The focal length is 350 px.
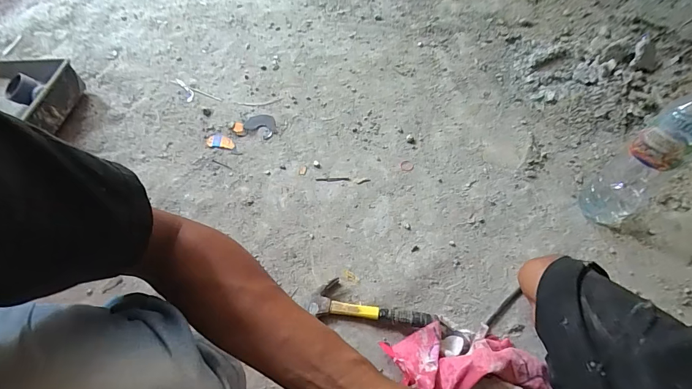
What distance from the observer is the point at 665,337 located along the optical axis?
0.428 meters

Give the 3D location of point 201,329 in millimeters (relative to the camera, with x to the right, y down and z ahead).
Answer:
(-131, 123, 320)

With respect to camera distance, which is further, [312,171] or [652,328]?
[312,171]

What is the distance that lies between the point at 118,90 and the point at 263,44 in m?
0.404

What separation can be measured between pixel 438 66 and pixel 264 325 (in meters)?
0.908

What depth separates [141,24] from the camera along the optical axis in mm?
1048

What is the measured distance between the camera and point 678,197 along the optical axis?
76.2 centimetres

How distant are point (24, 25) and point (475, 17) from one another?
4.421 feet

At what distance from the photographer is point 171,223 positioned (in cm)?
33.1

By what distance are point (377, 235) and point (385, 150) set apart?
0.750 ft

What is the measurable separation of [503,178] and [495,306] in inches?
11.44

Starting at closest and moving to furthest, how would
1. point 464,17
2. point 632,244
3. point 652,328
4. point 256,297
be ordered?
point 256,297
point 652,328
point 632,244
point 464,17

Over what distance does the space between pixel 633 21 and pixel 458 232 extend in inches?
32.86

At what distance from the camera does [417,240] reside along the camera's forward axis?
2.356 ft

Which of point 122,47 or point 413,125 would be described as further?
point 122,47

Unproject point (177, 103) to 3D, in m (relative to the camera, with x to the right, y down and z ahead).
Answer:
(-0.429, -0.232, 0.901)

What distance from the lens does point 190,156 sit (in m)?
0.832

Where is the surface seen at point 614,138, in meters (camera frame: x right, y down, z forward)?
(0.640, -0.134, 0.842)

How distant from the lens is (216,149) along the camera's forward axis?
0.839 m

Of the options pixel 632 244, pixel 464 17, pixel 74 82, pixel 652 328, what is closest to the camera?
pixel 652 328

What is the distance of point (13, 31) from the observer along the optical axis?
3.383 ft

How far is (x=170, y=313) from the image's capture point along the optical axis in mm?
295

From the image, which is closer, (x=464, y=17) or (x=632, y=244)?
(x=632, y=244)
